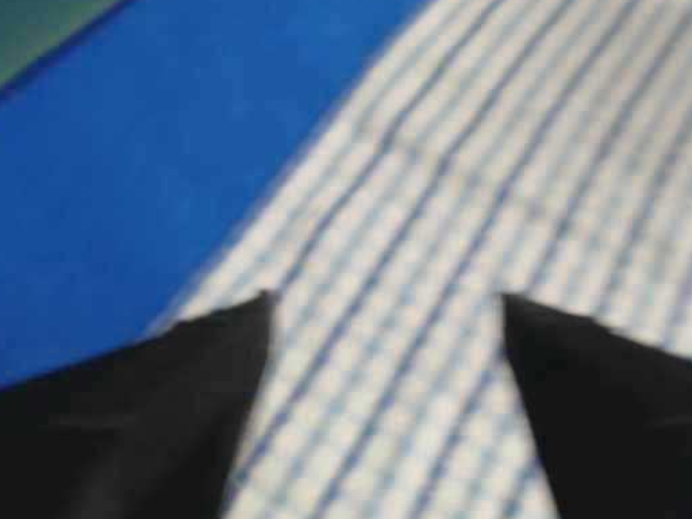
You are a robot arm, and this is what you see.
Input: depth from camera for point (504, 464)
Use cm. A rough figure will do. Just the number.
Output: 29
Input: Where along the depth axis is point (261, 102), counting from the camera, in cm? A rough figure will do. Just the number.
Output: 37
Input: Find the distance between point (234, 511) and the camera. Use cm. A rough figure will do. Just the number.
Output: 27
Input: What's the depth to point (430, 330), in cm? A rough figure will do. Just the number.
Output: 32
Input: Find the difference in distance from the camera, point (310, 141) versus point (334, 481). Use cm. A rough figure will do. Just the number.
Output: 8
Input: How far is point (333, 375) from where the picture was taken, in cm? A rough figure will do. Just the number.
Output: 30
